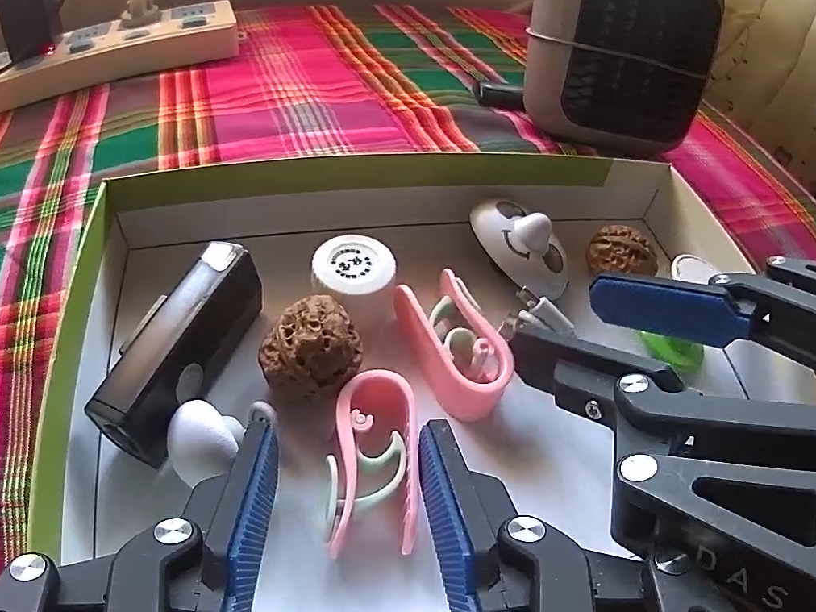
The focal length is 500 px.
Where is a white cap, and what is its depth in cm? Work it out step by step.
Position in the image: (354, 268)
Edges: (323, 243), (392, 305)
Apparent span = √((392 − 323)² + (305 − 243)²) = 93 px
True span ≈ 3.0 cm
Depth = focal length × true span / apparent span = 500 × 3.0 / 93 = 16.1 cm
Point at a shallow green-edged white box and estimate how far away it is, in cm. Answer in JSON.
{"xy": [68, 325], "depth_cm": 12.0}
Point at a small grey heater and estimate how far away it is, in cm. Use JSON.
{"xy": [620, 35], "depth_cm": 19.9}
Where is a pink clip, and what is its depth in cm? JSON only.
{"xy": [374, 454], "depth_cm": 12.5}
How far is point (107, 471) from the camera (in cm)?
12.6
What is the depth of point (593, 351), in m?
0.115
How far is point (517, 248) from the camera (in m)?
0.161
